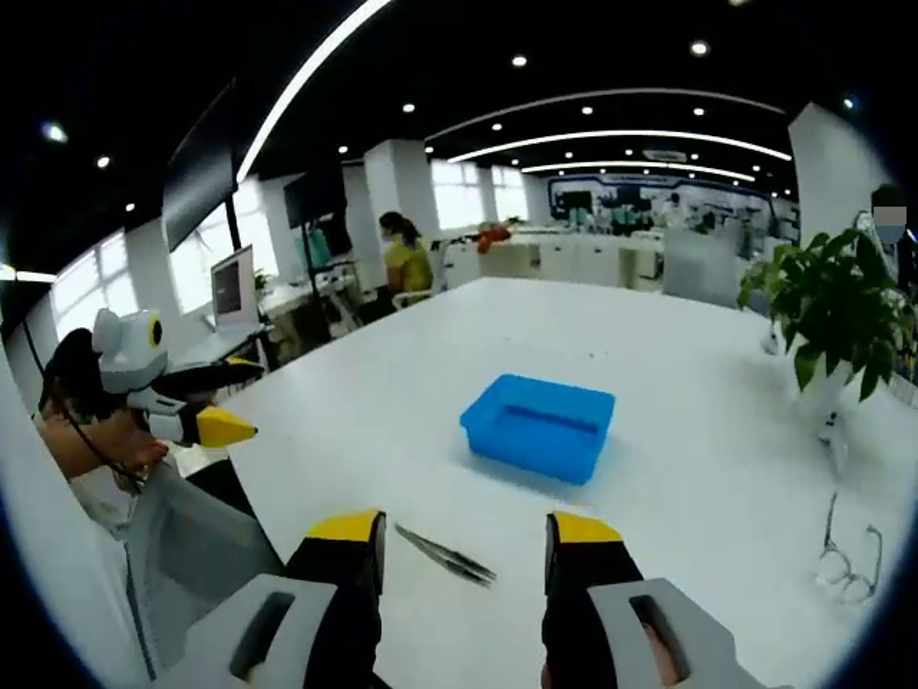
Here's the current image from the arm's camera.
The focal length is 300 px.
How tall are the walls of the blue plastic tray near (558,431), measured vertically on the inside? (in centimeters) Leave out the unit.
4.9
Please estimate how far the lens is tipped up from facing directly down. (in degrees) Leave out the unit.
67
